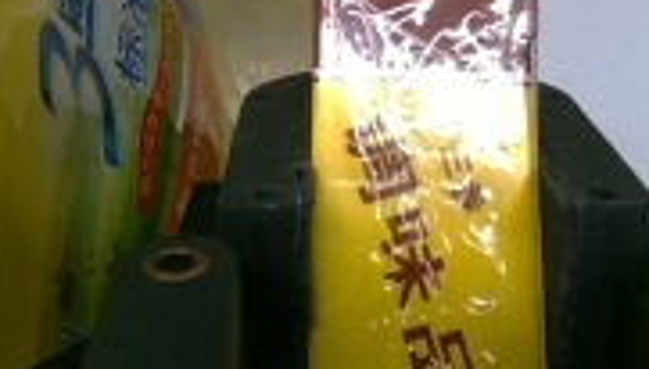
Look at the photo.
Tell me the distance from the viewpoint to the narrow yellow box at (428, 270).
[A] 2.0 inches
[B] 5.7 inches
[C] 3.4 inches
[C] 3.4 inches
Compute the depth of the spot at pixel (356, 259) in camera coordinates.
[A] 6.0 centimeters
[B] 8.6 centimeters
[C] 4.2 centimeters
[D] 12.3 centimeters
[B] 8.6 centimeters
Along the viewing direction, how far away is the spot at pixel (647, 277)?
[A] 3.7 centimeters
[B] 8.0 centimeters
[B] 8.0 centimeters
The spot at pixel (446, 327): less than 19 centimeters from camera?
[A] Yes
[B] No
[A] Yes
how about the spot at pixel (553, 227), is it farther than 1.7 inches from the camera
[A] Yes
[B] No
[A] Yes
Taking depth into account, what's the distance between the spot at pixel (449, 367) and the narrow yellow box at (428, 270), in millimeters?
10 millimeters
